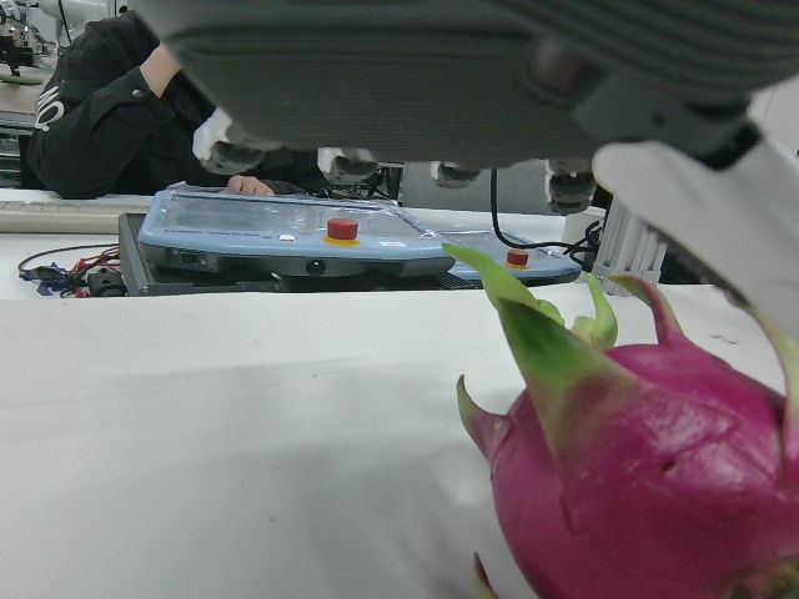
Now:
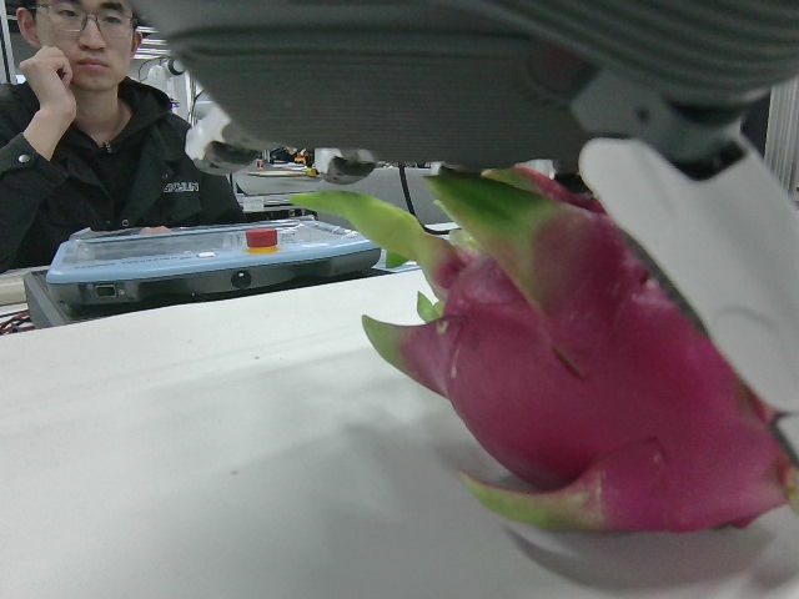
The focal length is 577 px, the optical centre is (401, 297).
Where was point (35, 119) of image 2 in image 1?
[153, 54]
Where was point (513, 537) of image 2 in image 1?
out of view
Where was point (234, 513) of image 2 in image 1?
[265, 570]
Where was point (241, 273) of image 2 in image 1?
[316, 262]
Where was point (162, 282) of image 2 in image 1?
[242, 259]
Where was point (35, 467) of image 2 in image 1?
[99, 469]
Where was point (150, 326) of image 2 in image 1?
[223, 314]
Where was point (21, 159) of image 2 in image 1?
[135, 93]
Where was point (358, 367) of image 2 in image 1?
[410, 410]
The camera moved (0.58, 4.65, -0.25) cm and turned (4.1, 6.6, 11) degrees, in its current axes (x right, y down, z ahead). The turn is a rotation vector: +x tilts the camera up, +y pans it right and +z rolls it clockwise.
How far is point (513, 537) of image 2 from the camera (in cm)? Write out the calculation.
Match in image 1: out of view, so can't triangulate
Depth: about 17.6 cm
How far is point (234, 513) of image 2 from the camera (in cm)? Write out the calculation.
Match in image 1: (265, 570)
Lens distortion: small
Corrected for the turn = (265, 570) rotated by (-4.1, -6.6, -11) degrees = (250, 661)
Shift in y = 661 - 513 = 148 px
Pixels from centre = 661 - 297 = 364 px
Depth = (focal length * move down - pixels from centre * move ahead) / shift = (577 * 4.65 - 364 * (-0.25)) / 148 = (2683.05 - (-91)) / 148 = 2774.05 / 148 = 18.7 cm
